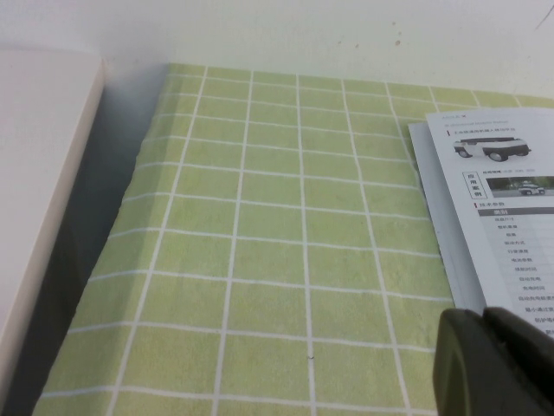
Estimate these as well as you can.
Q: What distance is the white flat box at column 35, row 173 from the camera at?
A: Approximately 395 mm
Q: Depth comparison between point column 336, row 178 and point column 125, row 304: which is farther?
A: Point column 336, row 178
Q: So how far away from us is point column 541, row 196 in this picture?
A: Approximately 385 mm
